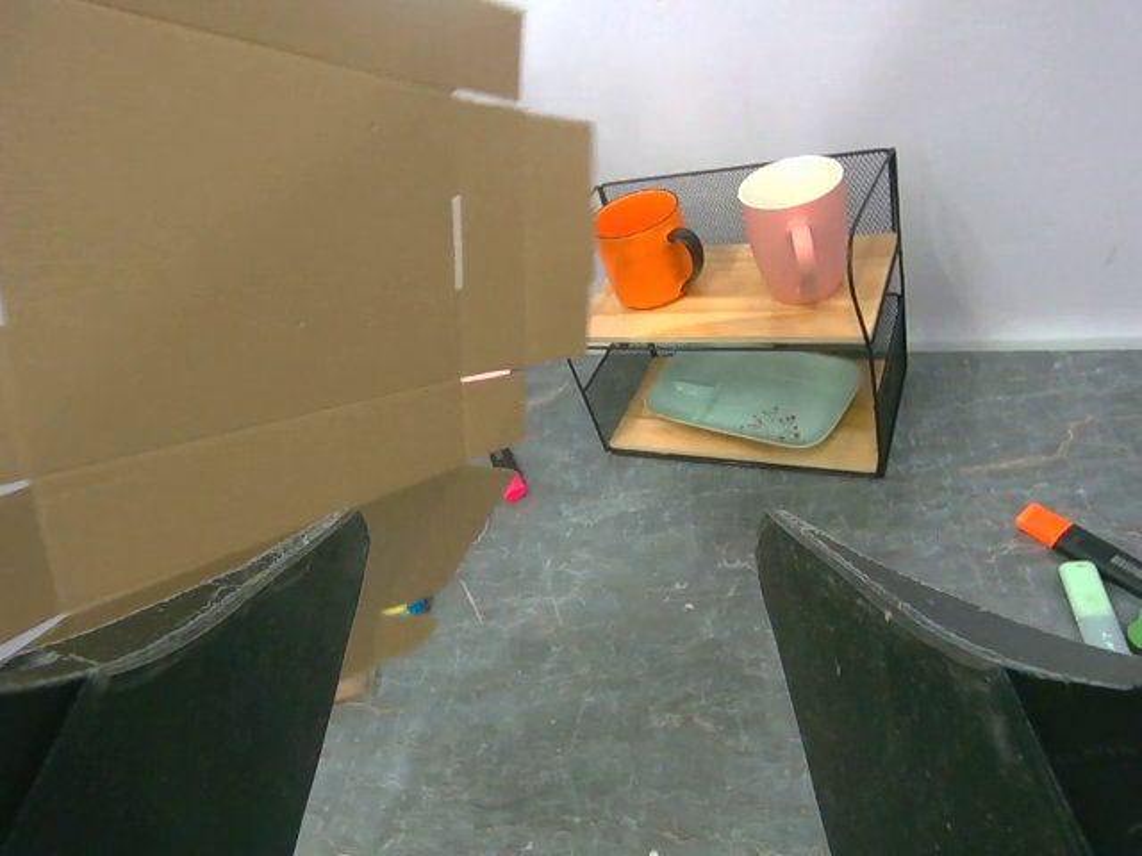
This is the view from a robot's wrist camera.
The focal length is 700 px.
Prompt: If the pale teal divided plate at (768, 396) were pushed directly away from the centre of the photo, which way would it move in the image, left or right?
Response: right

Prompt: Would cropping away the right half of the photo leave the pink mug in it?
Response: no

